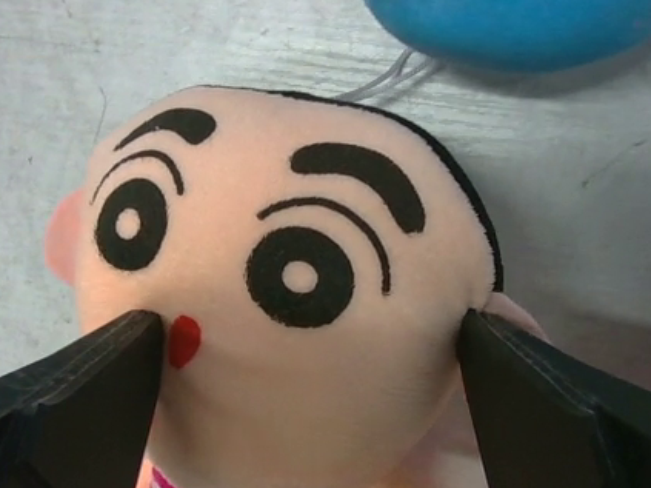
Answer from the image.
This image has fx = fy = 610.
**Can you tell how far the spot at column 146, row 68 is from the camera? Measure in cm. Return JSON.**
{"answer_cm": 21.5}

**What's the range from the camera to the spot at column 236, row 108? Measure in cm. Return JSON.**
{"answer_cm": 14.4}

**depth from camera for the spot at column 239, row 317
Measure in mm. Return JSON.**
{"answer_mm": 130}

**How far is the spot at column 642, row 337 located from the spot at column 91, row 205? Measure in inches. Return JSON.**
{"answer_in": 6.3}

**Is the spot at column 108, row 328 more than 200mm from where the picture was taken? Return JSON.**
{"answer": false}

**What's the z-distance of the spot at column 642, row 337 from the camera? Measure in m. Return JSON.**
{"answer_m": 0.182}

